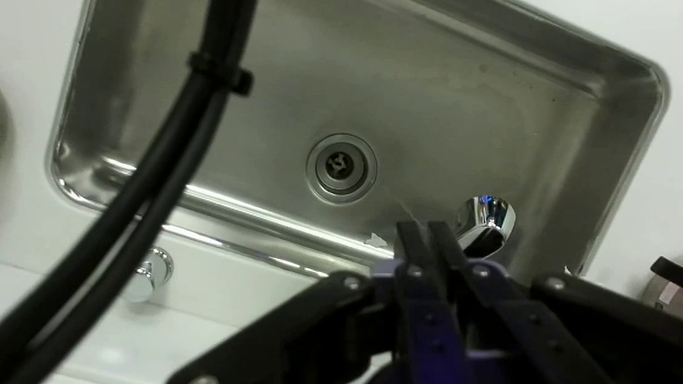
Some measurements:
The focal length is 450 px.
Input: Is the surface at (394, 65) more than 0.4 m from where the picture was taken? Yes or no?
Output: Yes.
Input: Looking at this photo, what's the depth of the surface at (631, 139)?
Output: Depth: 0.646 m.
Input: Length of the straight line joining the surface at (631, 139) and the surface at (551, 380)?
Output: approx 0.689 m
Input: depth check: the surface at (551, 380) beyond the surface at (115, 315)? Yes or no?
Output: No.
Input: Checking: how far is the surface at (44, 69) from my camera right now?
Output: About 0.517 m.
